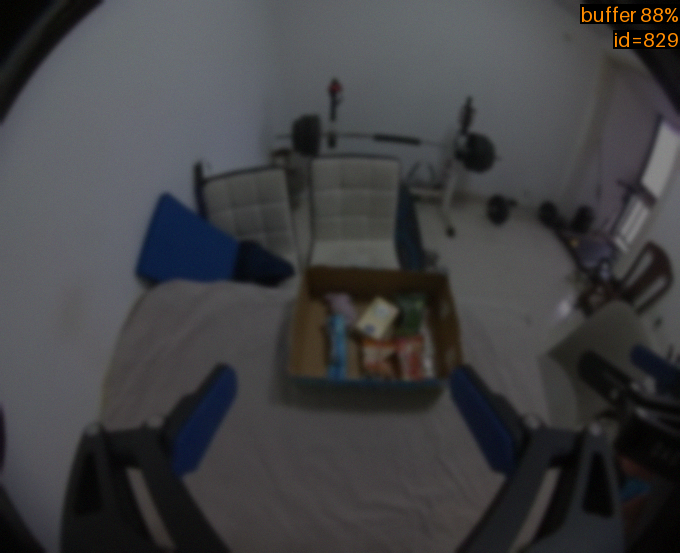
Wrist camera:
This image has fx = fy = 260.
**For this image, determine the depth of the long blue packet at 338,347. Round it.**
That's 0.57 meters.

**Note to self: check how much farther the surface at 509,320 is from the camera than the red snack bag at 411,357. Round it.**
0.13 meters farther.

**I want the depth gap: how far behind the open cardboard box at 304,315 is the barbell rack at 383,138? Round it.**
It's 1.13 meters deeper.

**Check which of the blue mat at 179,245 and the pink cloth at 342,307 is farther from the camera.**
The blue mat, it's more distant.

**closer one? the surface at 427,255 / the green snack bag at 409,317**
The green snack bag at 409,317 is closer.

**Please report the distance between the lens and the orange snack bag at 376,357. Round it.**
It's roughly 0.56 meters from the lens.

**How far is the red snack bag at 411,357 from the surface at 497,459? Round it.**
0.51 meters or so.

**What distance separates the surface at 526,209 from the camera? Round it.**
Depth: 2.34 meters.

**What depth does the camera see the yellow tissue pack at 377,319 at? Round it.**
Maybe 0.61 meters.

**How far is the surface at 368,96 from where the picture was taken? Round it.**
Looks like 1.67 meters.

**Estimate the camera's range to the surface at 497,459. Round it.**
Approximately 0.06 meters.

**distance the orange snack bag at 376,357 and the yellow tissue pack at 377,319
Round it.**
Roughly 0.09 meters.

